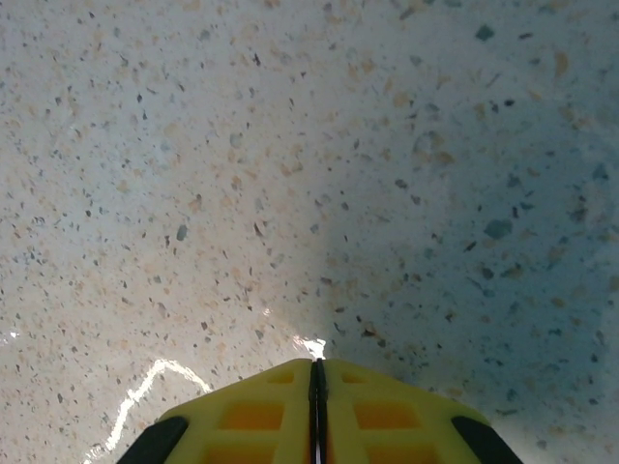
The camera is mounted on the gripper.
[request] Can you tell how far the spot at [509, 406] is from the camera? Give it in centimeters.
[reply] Approximately 8.5 centimeters.
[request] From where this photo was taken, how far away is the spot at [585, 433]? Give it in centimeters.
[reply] About 8.0 centimeters.
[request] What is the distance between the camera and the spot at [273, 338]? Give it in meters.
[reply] Around 0.108 meters.
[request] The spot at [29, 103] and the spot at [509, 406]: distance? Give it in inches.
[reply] Around 6.8 inches, point to point.
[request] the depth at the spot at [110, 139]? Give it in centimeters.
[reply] It's roughly 11.9 centimeters from the lens.
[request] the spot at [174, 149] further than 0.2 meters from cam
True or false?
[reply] False.
